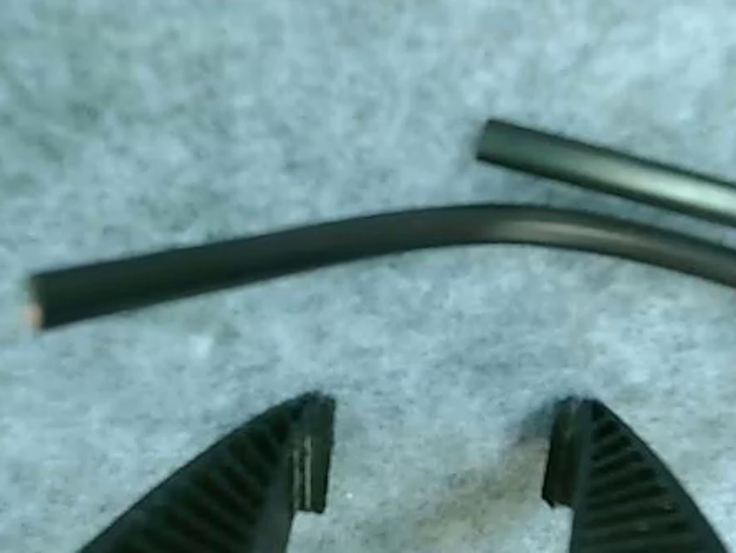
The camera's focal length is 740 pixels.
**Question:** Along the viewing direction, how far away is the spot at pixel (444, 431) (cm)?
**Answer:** 17.6

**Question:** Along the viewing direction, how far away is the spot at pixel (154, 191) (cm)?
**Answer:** 14.8

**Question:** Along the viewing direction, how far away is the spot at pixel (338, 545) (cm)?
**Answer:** 19.5

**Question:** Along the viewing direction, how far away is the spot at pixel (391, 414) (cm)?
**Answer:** 17.3

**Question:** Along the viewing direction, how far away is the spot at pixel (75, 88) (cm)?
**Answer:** 13.8

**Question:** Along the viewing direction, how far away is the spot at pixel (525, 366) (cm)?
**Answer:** 16.7

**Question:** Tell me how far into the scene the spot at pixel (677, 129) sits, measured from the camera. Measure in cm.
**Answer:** 14.4

